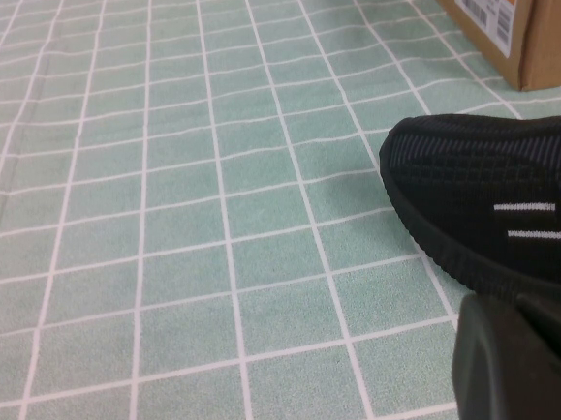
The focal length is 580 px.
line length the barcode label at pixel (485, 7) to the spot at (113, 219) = 30cm
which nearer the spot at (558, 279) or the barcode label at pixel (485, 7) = the spot at (558, 279)
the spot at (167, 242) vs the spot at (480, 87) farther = the spot at (480, 87)
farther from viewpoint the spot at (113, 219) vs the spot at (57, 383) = the spot at (113, 219)
